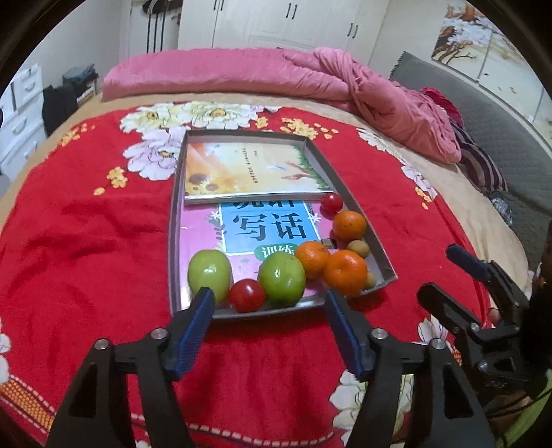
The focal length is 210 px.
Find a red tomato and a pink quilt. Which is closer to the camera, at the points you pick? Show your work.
Red tomato: at (246, 296), depth ≈ 15.6 cm
Pink quilt: at (326, 75), depth ≈ 62.5 cm
Depths: 15.6 < 62.5
Closer to the camera: red tomato
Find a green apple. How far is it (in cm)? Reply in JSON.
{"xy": [209, 268], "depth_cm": 16.0}
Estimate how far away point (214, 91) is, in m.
0.54
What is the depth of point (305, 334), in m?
0.18
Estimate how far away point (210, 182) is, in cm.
26.0
